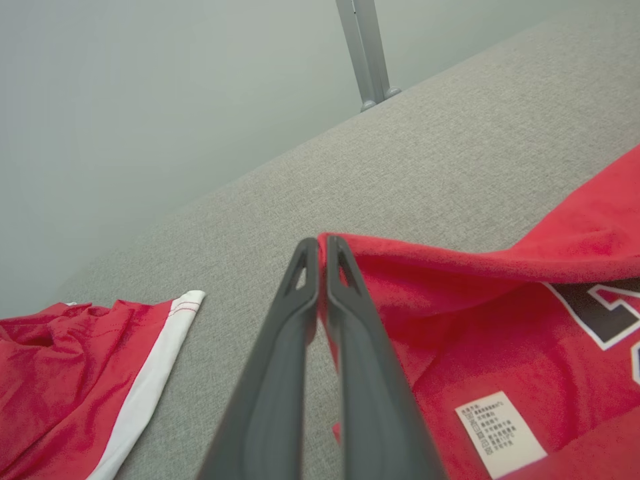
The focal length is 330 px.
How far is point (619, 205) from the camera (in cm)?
19.2
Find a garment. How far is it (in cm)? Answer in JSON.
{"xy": [53, 381], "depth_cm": 20.9}
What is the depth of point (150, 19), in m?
0.515
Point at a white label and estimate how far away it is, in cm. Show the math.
Location: (509, 449)
Edges: (475, 446), (523, 420)
Span in the image = √((523 - 475)² + (446 - 420)²) = 55 px
Real span ≈ 2.5 cm
Depth = focal length · real span / span in the image = 330 · 2.5 / 55 = 15.0 cm
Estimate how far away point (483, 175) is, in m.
0.253
